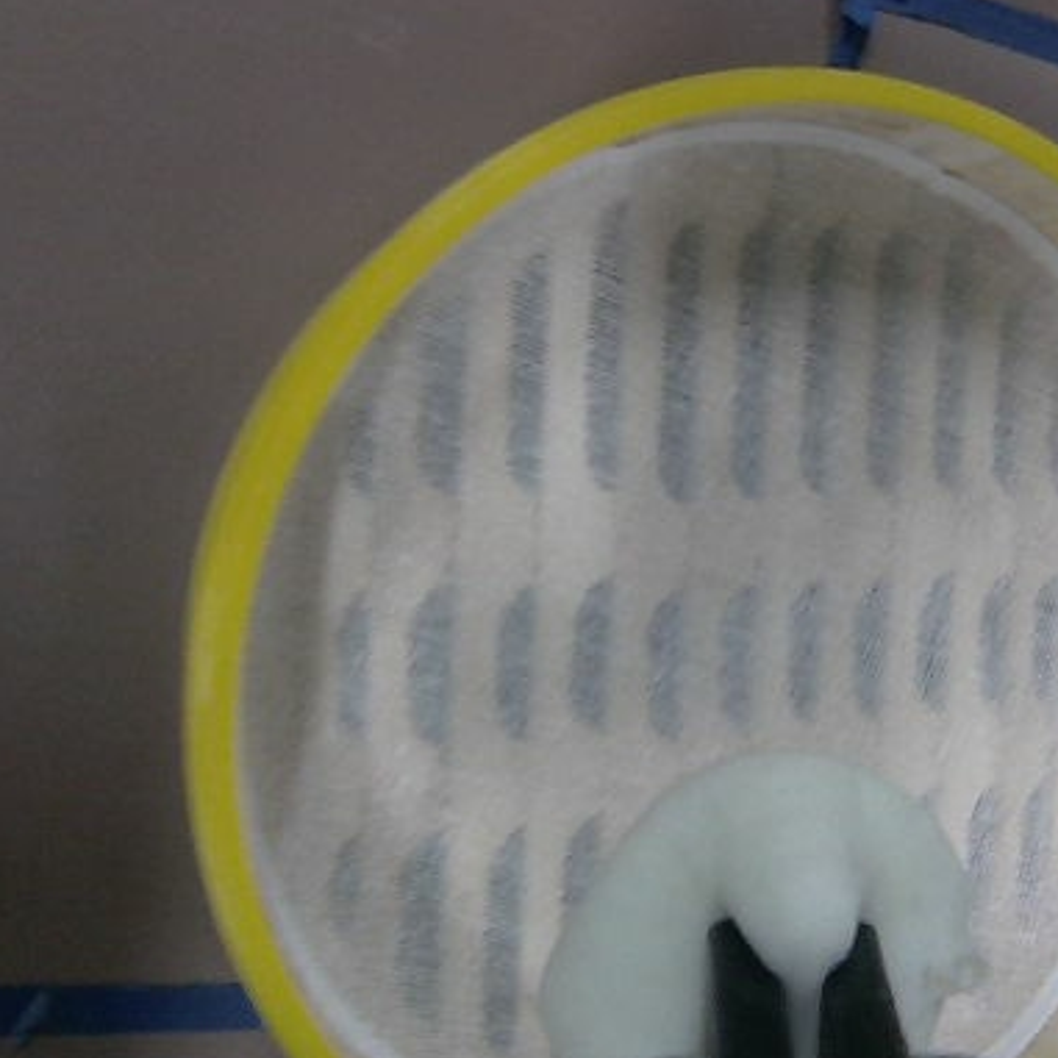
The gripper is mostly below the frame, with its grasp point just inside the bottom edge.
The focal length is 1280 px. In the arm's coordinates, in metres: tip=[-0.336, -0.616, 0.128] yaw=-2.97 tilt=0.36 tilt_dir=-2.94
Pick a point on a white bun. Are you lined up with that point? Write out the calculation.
White bun: at (653, 923)
Where the gripper would land: (620, 842)
Offset right in the picture ≈ -0.010 m, after correcting for the viewing angle (in raw pixels, the point is right of the landing spot)
Offset up in the picture ≈ 0.004 m
Picture right, in the arm's axes = (cos(yaw), sin(yaw)) = (cos(-2.97), sin(-2.97)) = (-0.985, -0.171)
Picture up, in the arm's axes = (-sin(yaw), cos(yaw)) = (0.171, -0.985)
Move = offset right · picture right + offset up · picture up = -0.010 · (-0.985, -0.171) + 0.004 · (0.171, -0.985) = (0.011, -0.002) m
Goal = tip + move = (-0.336, -0.616) + (0.011, -0.002) = (-0.325, -0.618) m
Length of the move = √(0.011² + (-0.002)²) = 0.011 m
Lined up (within 0.02 m)? 0.011 < 0.02, so yes
